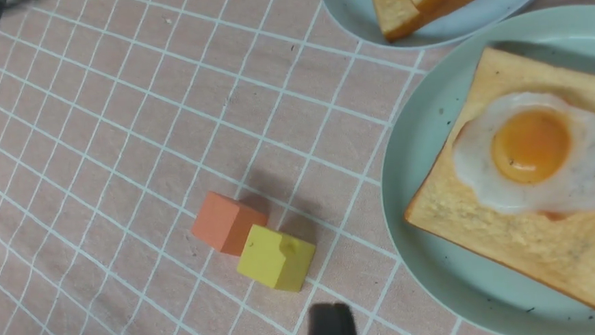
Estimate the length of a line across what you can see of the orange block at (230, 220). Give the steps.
True span ≈ 3.7 cm
Edges: (217, 249), (240, 202)
Span in the image = √((240 − 217)² + (249 − 202)²) = 52 px
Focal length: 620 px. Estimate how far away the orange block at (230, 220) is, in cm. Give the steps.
Distance from the camera = focal length × true span / span in the image = 620 × 3.7 / 52 = 44.1 cm
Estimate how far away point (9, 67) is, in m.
0.719
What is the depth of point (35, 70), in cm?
68.8
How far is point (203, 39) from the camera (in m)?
0.545
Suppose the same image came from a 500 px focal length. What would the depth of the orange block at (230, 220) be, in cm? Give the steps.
Distance from the camera = focal length × true span / span in the image = 500 × 3.7 / 52 = 35.6 cm
